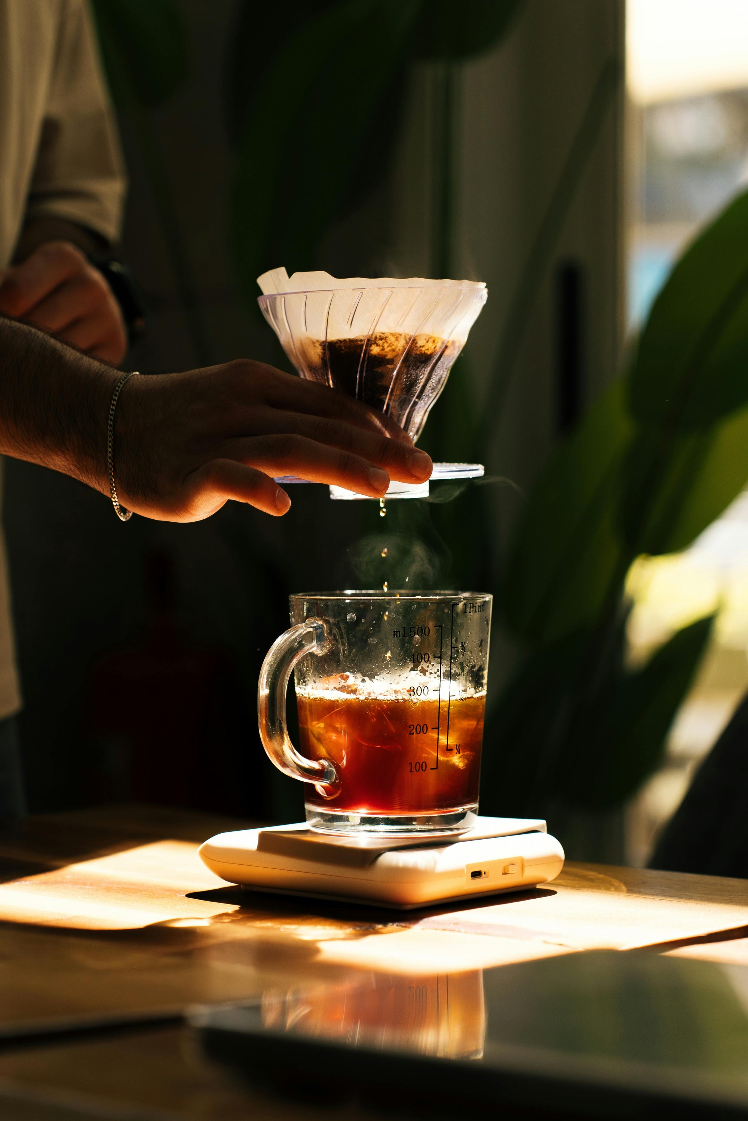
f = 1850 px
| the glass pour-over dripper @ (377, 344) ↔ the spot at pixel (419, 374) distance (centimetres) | 2.9 |
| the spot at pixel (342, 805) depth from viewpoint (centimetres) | 84.8 |
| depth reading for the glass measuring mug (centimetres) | 83.4 |
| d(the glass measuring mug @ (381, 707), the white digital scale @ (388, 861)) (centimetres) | 7.2 |
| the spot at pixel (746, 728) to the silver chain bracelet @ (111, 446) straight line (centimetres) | 47.3 |
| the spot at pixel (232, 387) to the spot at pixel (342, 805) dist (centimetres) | 19.7 |
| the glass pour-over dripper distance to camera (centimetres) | 83.7 |
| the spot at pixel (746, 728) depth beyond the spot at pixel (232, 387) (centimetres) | 31.3 |
